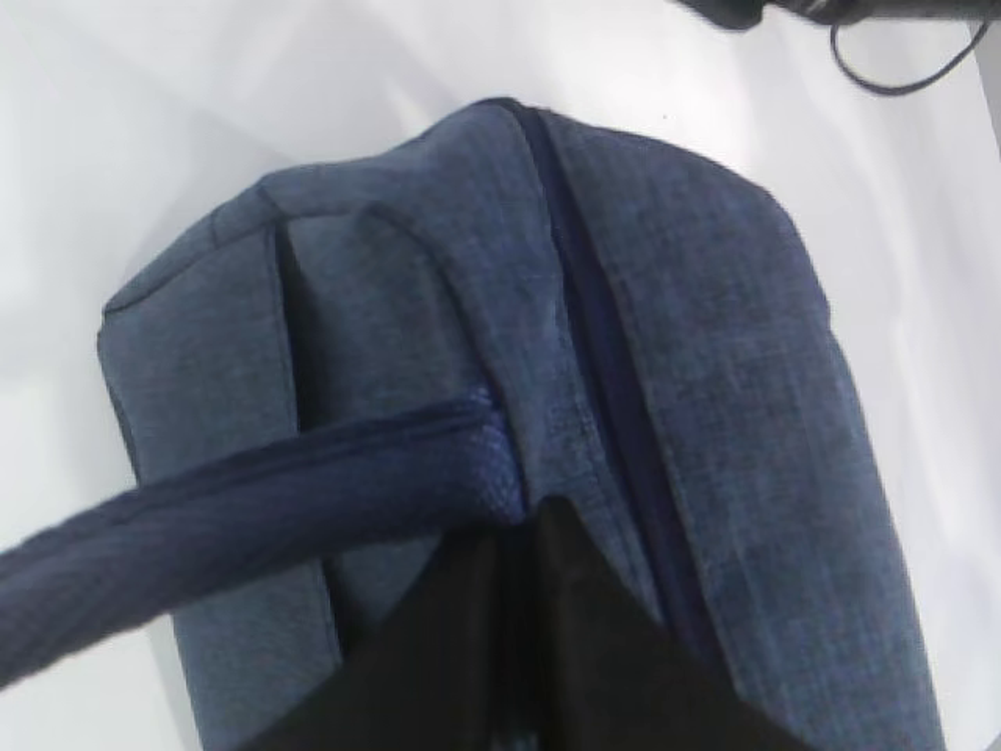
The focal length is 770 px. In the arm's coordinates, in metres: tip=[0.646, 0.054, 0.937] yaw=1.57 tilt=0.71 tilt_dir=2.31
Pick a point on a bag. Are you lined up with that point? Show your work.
Bag: pixel (335, 360)
Spot straight below the gripper: (224, 473)
Gap right in the picture: about -0.015 m (measured parallel to the ground, though from here the point appears right of the landing spot)
Gap up in the picture: about 0.032 m
Picture right, in the arm's axes = (cos(yaw), sin(yaw)) = (cos(1.57), sin(1.57)) = (0.001, 1.000)
Picture up, in the arm's axes = (-sin(yaw), cos(yaw)) = (-1.000, 0.001)
Move = gap right * picture right + gap up * picture up = -0.015 * (0.001, 1.000) + 0.032 * (-1.000, 0.001) = (-0.032, -0.015) m
New position = tip + move = (0.646, 0.054) + (-0.032, -0.015) = (0.614, 0.039) m
Distance to move = sqrt((-0.032)^2 + (-0.015)^2) = 0.035 m
Lined up (within 0.02 m)? 0.035 >= 0.02, so no
